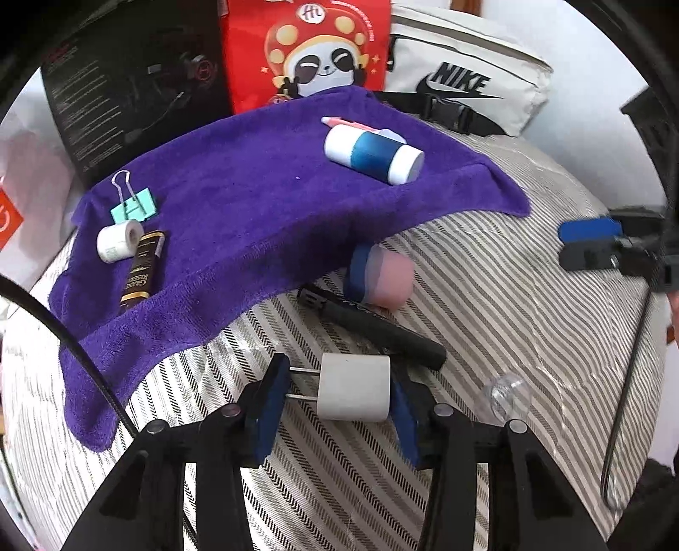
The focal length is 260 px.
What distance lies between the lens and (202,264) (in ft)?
0.496

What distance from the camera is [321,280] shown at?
5.89 inches

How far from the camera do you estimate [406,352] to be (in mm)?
122

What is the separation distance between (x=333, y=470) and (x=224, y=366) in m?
0.075

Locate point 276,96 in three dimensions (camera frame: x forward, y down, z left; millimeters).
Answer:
(240, -238, 71)

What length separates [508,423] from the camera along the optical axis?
64 millimetres

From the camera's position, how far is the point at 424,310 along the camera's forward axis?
14.2cm

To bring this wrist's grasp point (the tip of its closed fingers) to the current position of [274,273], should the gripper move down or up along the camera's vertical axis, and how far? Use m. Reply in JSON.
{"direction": "up", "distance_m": 0.045}

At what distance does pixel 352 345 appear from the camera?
0.131m

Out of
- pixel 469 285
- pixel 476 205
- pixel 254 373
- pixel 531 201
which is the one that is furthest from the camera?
pixel 531 201

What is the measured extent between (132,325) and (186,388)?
0.044 metres

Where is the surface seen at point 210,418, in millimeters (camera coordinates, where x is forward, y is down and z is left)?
(71, 40, 40)

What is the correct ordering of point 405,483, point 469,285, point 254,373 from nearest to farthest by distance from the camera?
point 405,483 → point 254,373 → point 469,285

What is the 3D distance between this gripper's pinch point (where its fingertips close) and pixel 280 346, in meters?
0.029

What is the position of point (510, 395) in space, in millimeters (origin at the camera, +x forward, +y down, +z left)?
(113, 56, -97)

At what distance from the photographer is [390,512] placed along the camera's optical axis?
87mm

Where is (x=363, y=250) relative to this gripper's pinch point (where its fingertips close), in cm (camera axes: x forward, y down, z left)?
(0.4, -5.8, -1.5)

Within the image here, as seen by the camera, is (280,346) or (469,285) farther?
(469,285)

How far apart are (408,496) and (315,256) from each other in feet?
0.425

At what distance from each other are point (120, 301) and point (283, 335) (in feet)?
0.356

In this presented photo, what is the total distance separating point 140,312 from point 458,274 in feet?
0.597

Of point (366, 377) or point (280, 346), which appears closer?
point (366, 377)

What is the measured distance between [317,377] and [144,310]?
9.1cm

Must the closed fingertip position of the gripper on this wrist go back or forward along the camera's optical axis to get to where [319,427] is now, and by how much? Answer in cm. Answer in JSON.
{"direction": "back", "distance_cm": 2.0}

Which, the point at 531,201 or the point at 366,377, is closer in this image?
the point at 366,377

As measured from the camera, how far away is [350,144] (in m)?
0.179

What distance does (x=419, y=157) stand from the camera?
0.554 ft
